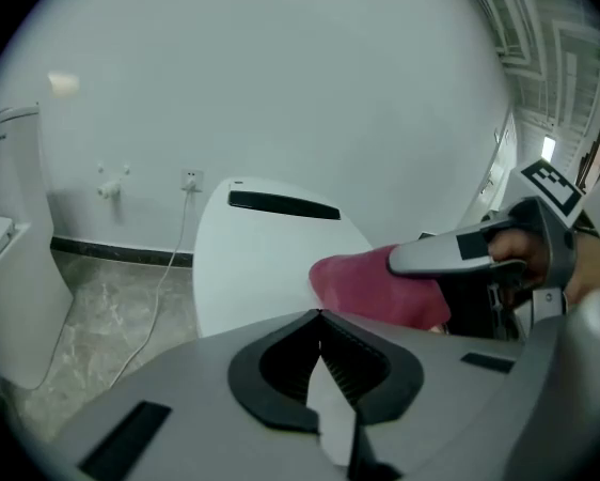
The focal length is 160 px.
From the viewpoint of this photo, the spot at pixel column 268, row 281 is 22.9 centimetres away.
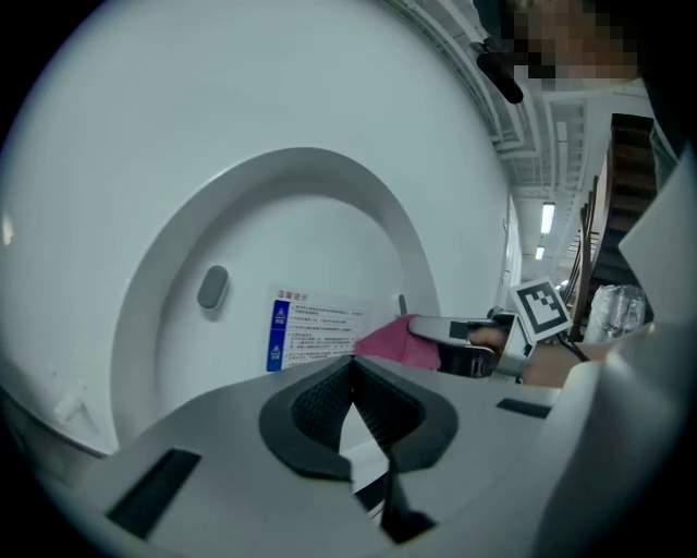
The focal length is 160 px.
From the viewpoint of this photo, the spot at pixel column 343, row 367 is 9.3 centimetres away.
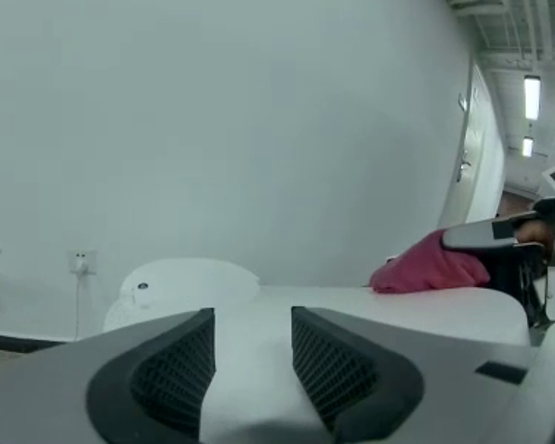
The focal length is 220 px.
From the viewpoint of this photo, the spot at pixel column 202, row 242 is 68.8 centimetres away.
